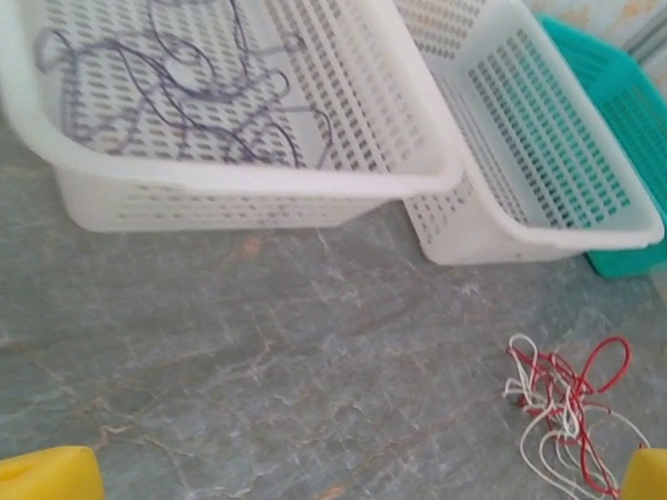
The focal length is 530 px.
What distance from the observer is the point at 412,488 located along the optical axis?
0.326m

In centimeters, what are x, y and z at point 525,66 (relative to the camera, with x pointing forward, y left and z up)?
(60.2, -22.1, 21.0)

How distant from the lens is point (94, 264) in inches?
11.93

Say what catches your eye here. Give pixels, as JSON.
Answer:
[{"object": "curly dark purplish-black wires", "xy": [183, 88]}]

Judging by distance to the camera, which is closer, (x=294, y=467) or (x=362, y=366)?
(x=294, y=467)

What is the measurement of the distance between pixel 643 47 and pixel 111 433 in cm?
85.5

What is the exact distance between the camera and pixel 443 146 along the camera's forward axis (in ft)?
1.178

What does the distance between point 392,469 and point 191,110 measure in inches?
11.40

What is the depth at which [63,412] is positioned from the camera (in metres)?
0.255

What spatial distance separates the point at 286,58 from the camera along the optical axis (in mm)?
474

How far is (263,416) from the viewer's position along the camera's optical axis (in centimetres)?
30.4

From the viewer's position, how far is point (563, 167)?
1.834ft

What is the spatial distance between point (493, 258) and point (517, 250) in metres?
0.036

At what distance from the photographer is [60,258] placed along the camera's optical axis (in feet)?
0.971

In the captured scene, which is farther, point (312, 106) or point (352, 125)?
point (312, 106)

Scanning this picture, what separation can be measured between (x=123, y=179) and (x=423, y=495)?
25.9 centimetres

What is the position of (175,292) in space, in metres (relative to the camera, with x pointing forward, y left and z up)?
(0.319, 0.095, -0.026)

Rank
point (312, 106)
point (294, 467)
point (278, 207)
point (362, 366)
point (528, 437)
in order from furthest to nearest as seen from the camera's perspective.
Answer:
point (312, 106), point (528, 437), point (362, 366), point (278, 207), point (294, 467)
